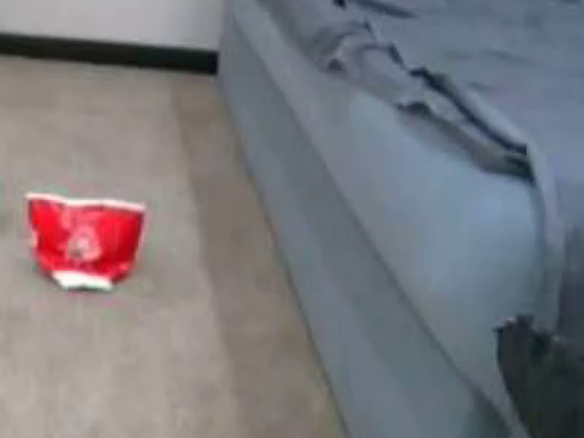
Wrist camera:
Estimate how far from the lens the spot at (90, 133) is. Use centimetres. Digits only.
145.4
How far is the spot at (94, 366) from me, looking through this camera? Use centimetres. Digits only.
82.7
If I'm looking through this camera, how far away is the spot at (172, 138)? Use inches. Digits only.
59.8
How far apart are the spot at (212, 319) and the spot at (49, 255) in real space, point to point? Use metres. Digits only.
0.237
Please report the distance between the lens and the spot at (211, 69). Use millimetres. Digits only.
1958
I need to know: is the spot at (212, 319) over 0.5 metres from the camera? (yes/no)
Yes
